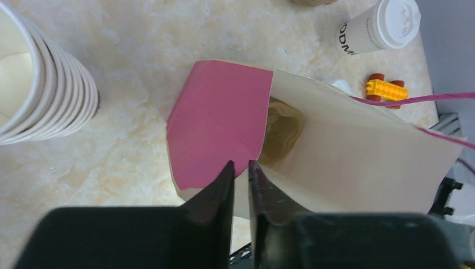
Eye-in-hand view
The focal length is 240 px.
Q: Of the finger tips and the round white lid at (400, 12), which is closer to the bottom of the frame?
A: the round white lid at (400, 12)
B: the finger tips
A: B
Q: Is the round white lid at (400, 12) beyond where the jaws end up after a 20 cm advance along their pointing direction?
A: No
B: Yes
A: B
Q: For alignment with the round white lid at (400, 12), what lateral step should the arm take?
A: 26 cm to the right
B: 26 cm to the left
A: A
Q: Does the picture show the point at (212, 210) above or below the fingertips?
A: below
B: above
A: A
